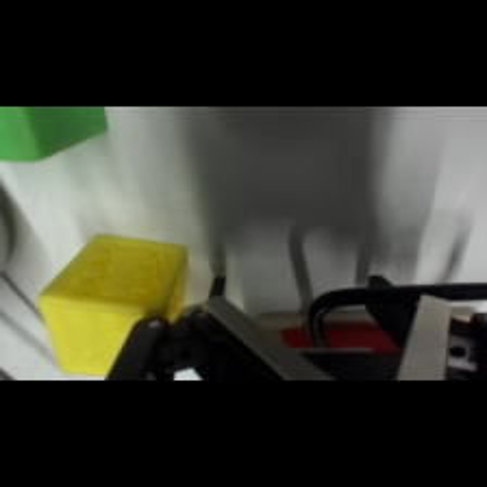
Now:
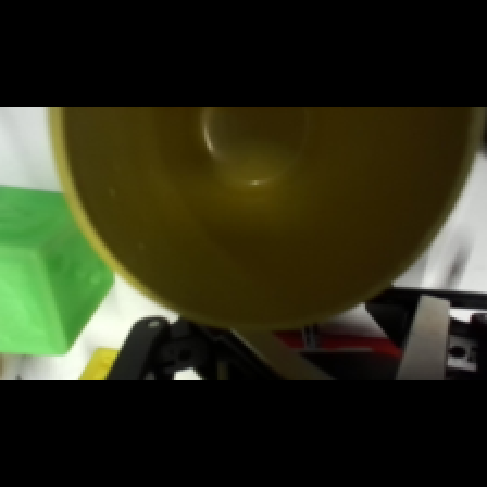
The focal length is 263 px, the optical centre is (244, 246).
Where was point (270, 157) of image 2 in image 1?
out of view
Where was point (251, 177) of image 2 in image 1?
out of view
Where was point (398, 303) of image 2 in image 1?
on the gripper
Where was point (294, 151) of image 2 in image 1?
out of view
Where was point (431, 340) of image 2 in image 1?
on the gripper
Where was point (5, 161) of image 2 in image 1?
out of view
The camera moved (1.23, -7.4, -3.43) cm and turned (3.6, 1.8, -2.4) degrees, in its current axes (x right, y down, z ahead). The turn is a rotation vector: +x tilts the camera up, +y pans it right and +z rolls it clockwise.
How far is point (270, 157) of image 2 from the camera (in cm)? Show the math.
Same point in image 1: out of view, so can't triangulate
Estimated depth ≈ 12.1 cm
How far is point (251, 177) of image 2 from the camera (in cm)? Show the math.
Same point in image 1: out of view, so can't triangulate
Estimated depth ≈ 12.4 cm
